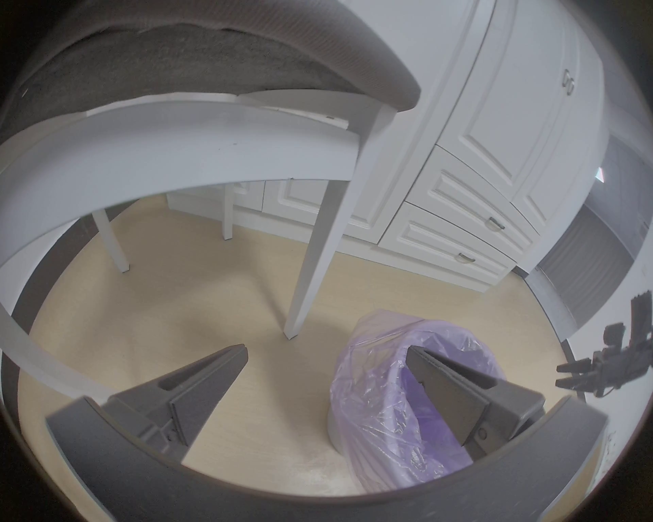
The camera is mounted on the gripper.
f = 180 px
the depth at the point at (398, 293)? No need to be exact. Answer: ~59 cm
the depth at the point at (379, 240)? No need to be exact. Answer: ~59 cm
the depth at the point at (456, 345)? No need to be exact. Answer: ~20 cm
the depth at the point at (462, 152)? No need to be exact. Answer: ~36 cm
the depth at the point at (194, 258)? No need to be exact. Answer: ~43 cm
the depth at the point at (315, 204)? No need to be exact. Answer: ~51 cm
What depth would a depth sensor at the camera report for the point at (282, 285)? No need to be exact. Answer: ~47 cm
